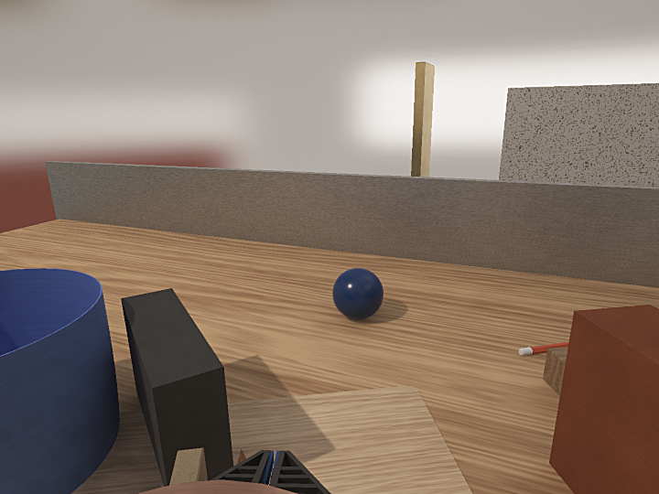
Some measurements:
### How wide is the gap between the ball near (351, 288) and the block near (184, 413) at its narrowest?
Approx. 19.8 cm.

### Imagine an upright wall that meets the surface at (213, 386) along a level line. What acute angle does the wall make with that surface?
Approx. 0°.

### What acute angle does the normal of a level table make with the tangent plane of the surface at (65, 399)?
Approx. 1°.

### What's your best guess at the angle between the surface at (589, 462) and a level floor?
Approx. 90°.

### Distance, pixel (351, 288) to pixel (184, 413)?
Approx. 28.9 cm.

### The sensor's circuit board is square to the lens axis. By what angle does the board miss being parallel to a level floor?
Approx. 73°.

